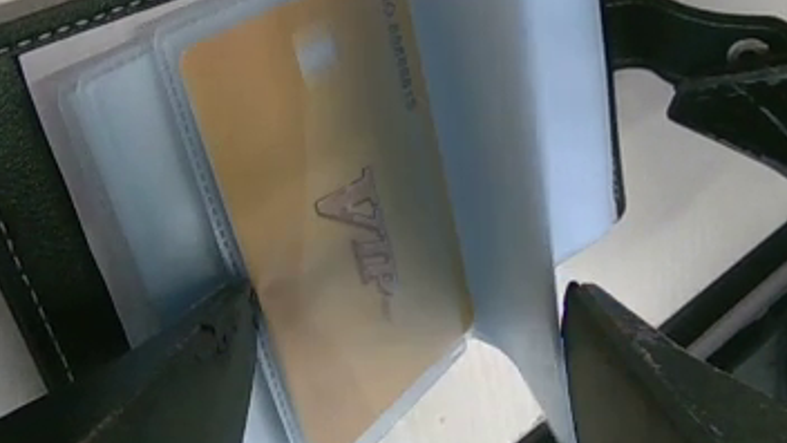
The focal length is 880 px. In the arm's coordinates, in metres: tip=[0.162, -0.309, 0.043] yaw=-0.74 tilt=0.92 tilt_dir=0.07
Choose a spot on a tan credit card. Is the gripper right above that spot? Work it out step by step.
Tan credit card: pixel (309, 95)
Where the gripper would land: (334, 270)
Error right in the image ≈ -0.003 m
Error up in the image ≈ 0.033 m
Image right, in the arm's axes = (cos(yaw), sin(yaw)) = (cos(-0.74), sin(-0.74)) = (0.738, -0.674)
Image up, in the arm's axes = (-sin(yaw), cos(yaw)) = (0.674, 0.738)
Move = error right * image right + error up * image up = -0.003 * (0.738, -0.674) + 0.033 * (0.674, 0.738) = (0.020, 0.026) m
New position = tip + move = (0.162, -0.309) + (0.020, 0.026) = (0.182, -0.283) m
Distance to move = sqrt(0.020^2 + 0.026^2) = 0.033 m
Lined up (within 0.02 m)? 0.033 >= 0.02, so no
